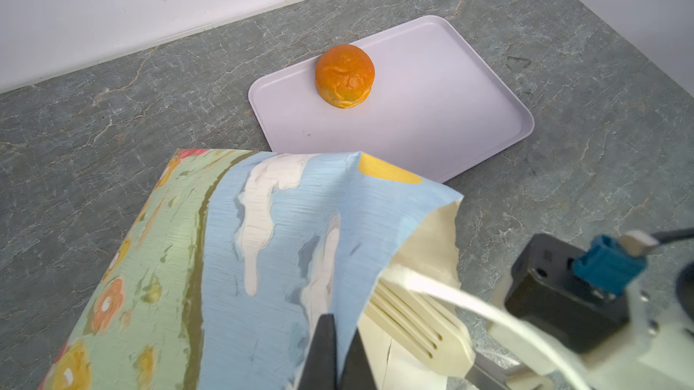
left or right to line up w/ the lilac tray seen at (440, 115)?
Going by the photo, right.
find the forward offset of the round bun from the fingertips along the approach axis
Still 0.342 meters.
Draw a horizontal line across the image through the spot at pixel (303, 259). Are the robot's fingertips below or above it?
In the image, the robot's fingertips are below the spot at pixel (303, 259).
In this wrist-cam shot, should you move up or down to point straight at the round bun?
That's a move up.
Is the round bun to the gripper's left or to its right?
The answer is right.
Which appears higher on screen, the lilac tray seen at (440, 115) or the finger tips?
The lilac tray seen at (440, 115) is higher in the image.
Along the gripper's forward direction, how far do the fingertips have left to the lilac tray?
That'd be 0.342 meters.
